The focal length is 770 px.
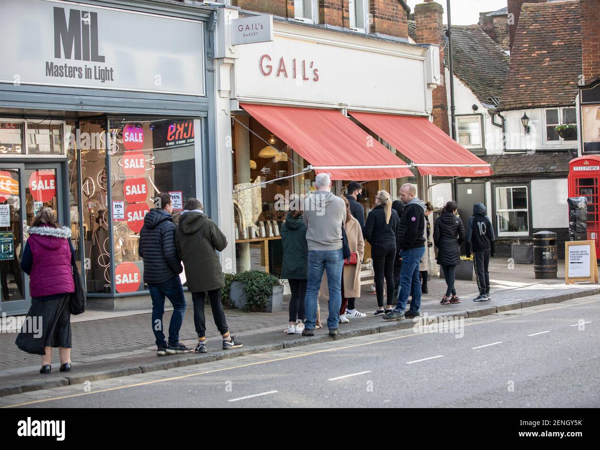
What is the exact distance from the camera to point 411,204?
1184 centimetres

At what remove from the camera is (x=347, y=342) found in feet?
33.9

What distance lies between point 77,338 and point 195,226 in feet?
9.06

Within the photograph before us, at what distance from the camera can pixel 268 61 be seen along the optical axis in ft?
49.8

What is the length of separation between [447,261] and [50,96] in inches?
288

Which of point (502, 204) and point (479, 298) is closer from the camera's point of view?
point (479, 298)

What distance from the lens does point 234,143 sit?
1528 centimetres

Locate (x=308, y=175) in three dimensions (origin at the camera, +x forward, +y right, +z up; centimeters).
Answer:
(1689, 18, 110)

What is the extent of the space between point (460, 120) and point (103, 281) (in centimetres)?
2006

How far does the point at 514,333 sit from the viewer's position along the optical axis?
10.5 m

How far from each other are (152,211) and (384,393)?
13.0 feet

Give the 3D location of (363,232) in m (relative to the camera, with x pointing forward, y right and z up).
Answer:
(12.44, 1.03, -0.12)

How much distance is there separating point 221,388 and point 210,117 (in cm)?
755

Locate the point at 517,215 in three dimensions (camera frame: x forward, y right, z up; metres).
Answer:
(27.96, 7.95, 0.35)

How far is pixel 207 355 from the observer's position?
936 cm

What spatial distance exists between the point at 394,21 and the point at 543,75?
13.1m

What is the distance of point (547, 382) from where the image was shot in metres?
7.26

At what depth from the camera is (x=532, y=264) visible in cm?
2392

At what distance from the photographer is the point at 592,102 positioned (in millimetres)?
23565
